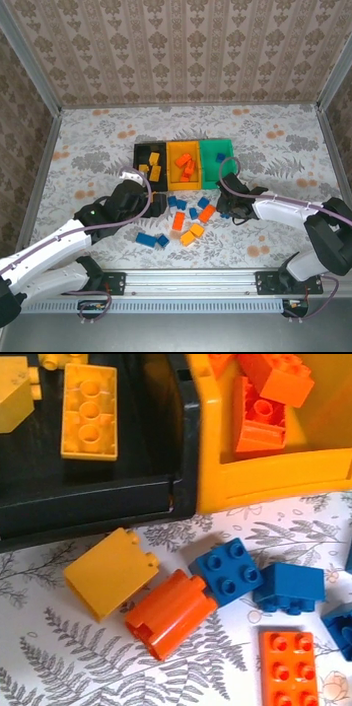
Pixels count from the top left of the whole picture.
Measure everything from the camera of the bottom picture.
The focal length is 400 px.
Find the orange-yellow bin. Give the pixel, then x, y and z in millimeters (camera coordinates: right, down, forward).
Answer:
(277, 480), at (60, -30, 235)

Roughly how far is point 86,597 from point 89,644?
3.8cm

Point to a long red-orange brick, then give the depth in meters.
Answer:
(292, 687), 0.225 meters

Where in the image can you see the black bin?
(75, 503)

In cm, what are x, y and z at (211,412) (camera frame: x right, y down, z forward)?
(1.8, -5.8, 19.5)

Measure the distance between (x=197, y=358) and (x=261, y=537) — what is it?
0.398 ft

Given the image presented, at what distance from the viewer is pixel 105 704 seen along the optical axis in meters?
0.21

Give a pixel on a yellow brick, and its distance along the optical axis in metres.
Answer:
(111, 573), 0.203 metres

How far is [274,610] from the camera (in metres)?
0.24

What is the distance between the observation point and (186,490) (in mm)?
214

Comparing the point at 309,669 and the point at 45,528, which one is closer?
the point at 45,528

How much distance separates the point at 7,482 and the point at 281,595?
17.3 cm

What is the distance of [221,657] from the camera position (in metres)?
0.23

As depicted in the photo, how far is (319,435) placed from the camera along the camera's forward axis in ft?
0.92

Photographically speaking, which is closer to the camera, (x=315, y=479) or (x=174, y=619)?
(x=174, y=619)

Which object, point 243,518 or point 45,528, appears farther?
point 243,518

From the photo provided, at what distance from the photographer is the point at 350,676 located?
9.64 inches

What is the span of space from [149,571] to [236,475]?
73 mm

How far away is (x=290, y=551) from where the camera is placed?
265 mm

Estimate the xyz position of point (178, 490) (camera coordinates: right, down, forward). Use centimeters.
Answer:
(0.2, -2.1, 21.3)

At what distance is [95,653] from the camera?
0.22 m
